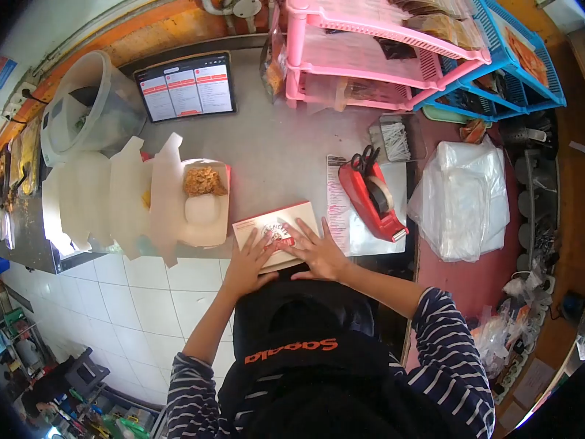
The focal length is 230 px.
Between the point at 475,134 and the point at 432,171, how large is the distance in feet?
0.67

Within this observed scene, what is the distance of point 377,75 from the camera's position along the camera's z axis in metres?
0.32

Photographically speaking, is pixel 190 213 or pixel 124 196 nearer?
pixel 124 196

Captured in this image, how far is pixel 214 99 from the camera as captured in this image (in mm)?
459

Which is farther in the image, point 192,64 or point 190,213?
point 190,213

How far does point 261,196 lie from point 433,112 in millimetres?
503

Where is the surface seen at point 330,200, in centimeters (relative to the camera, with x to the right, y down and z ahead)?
(9.1, -4.7, 53.6)

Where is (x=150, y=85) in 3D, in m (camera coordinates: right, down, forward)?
(-0.346, -0.318, 0.391)

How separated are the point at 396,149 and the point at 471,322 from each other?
624 mm

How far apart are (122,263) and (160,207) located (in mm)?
1348

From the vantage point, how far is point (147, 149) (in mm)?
492

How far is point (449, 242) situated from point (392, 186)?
22.5cm

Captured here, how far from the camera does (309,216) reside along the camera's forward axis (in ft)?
1.57

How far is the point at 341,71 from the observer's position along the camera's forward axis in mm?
316

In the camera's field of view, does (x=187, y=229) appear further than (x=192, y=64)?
Yes

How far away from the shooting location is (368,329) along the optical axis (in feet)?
1.27

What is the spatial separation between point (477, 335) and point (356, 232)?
56.3 centimetres

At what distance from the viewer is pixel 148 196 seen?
41.7 cm

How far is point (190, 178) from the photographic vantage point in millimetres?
475

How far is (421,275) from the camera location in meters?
0.54

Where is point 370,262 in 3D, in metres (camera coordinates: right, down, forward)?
(0.416, 0.234, 1.148)
